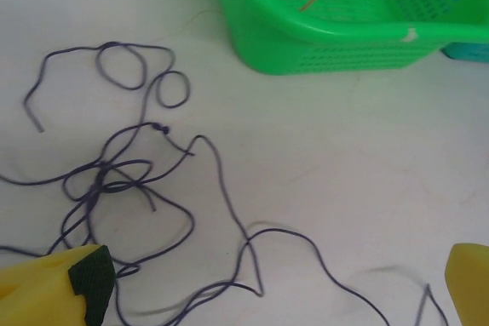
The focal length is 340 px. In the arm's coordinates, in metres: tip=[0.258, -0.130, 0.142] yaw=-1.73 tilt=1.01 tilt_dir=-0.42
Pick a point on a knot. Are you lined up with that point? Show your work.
Knot: pixel (158, 126)
Where the gripper would land if it went straight down: (199, 293)
Gap right in the picture: about -0.039 m
Gap up in the picture: about 0.103 m
Picture right, in the arm's axes = (cos(yaw), sin(yaw)) = (cos(-1.73), sin(-1.73)) = (-0.159, -0.987)
Picture up, in the arm's axes = (-sin(yaw), cos(yaw)) = (0.987, -0.159)
Move = gap right * picture right + gap up * picture up = -0.039 * (-0.159, -0.987) + 0.103 * (0.987, -0.159) = (0.108, 0.022) m
Goal = tip + move = (0.258, -0.130) + (0.108, 0.022) = (0.366, -0.108) m
Distance to move = sqrt(0.108^2 + 0.022^2) = 0.110 m
Lined up (within 0.02 m)? 0.110 >= 0.02, so no
